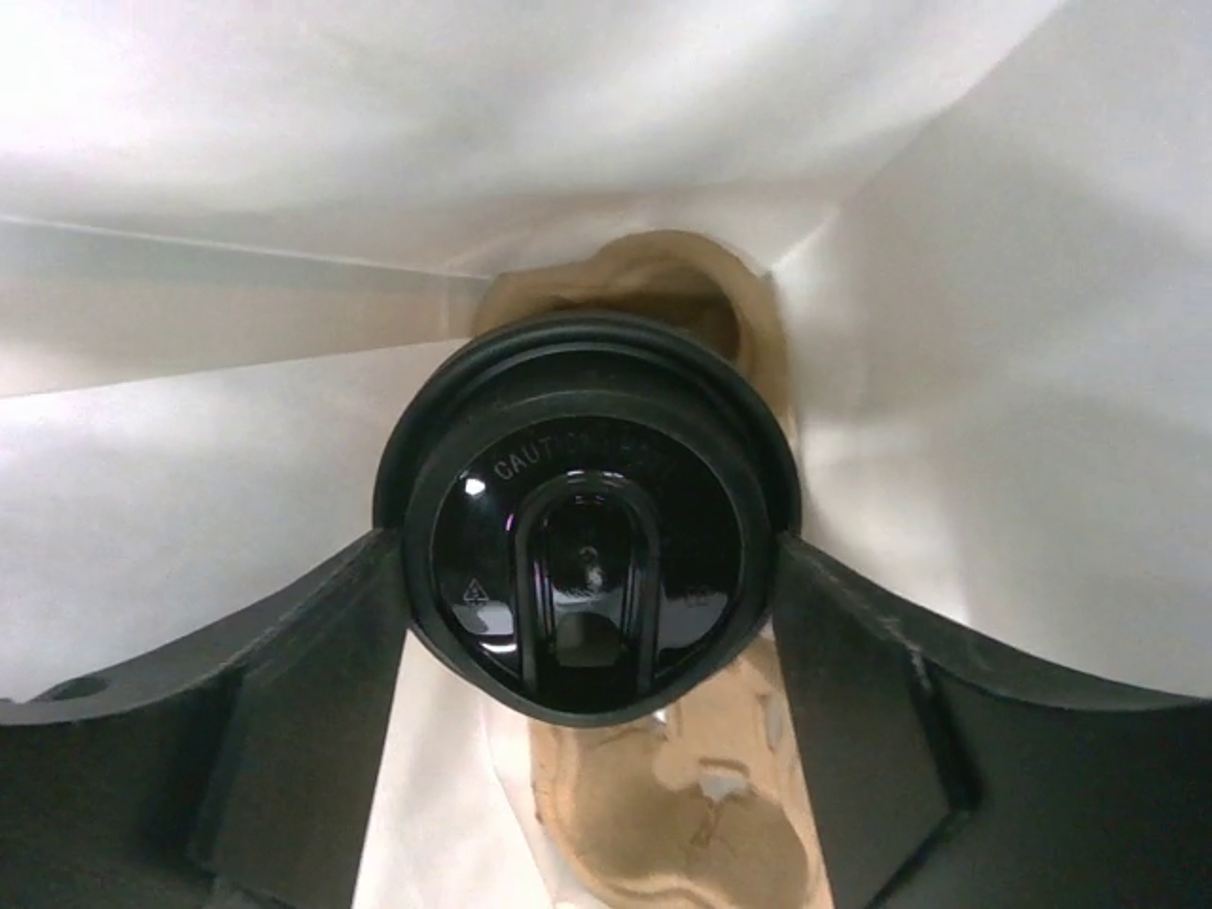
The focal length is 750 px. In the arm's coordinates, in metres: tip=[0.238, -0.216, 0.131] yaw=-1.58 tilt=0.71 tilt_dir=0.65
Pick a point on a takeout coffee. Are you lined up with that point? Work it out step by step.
Takeout coffee: at (588, 436)
Spot straight below the gripper: (591, 549)
Error right in the image ≈ 0.004 m
Error up in the image ≈ 0.026 m
Image right, in the arm's axes = (cos(yaw), sin(yaw)) = (cos(-1.58), sin(-1.58)) = (-0.009, -1.000)
Image up, in the arm's axes = (-sin(yaw), cos(yaw)) = (1.000, -0.009)
Move = error right × image right + error up × image up = 0.004 × (-0.009, -1.000) + 0.026 × (1.000, -0.009) = (0.026, -0.004) m
Target = tip + move = (0.238, -0.216) + (0.026, -0.004) = (0.264, -0.220) m
Distance to move = √(0.026² + (-0.004)²) = 0.026 m
Lined up (within 0.02 m)? 0.026 ≥ 0.02, so no
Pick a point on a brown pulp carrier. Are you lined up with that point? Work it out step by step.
Brown pulp carrier: at (644, 834)
Spot straight below the gripper: (591, 549)
Error right in the image ≈ 0.009 m
Error up in the image ≈ -0.080 m
Image right, in the arm's axes = (cos(yaw), sin(yaw)) = (cos(-1.58), sin(-1.58)) = (-0.009, -1.000)
Image up, in the arm's axes = (-sin(yaw), cos(yaw)) = (1.000, -0.009)
Move = error right × image right + error up × image up = 0.009 × (-0.009, -1.000) + (-0.080) × (1.000, -0.009) = (-0.080, -0.008) m
Target = tip + move = (0.238, -0.216) + (-0.080, -0.008) = (0.158, -0.224) m
Distance to move = √((-0.080)² + (-0.008)²) = 0.080 m
Lined up (within 0.02 m)? 0.080 ≥ 0.02, so no
